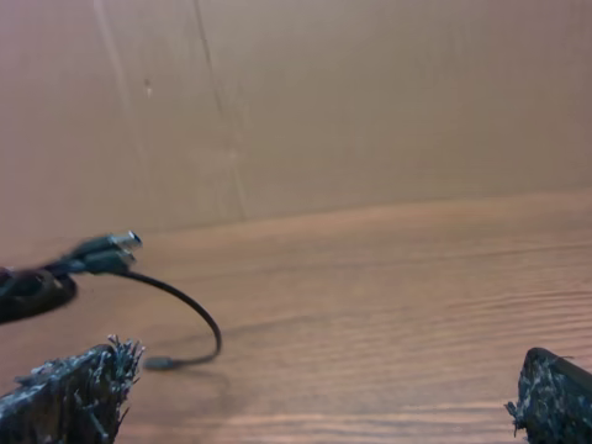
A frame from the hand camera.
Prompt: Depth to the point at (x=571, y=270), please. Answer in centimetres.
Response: Roughly 39.3 centimetres.

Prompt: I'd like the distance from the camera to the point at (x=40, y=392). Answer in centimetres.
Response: Around 7.1 centimetres.

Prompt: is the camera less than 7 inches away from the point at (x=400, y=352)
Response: no

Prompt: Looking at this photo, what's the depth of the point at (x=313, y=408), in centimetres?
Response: The point at (x=313, y=408) sits about 30.7 centimetres away.

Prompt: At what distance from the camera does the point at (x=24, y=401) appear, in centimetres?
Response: The depth is 6.8 centimetres.

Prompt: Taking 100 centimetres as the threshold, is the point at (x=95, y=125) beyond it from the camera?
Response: no

